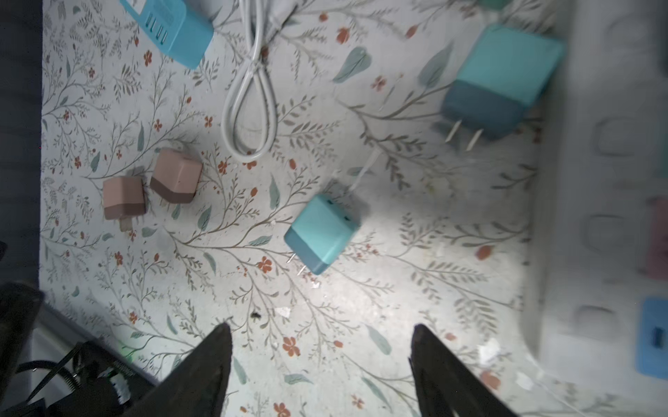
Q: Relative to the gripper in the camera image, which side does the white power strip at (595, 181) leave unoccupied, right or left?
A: left
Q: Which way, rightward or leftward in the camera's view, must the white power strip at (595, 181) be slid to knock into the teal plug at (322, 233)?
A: leftward
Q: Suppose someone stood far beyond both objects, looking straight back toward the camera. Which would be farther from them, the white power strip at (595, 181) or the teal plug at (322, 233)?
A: the white power strip
